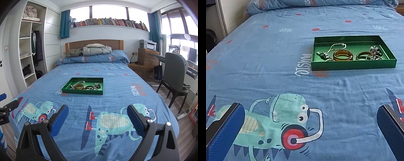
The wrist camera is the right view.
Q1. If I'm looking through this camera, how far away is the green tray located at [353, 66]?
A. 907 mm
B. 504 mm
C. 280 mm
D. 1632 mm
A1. B.

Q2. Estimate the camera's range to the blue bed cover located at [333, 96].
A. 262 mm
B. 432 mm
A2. B.

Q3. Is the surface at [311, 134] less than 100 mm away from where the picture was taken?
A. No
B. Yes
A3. A.

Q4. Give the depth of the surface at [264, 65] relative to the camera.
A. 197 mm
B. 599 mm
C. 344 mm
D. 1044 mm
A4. B.

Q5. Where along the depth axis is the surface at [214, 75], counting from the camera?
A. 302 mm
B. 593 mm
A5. B.

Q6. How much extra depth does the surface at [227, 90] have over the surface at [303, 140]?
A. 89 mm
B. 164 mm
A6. B.

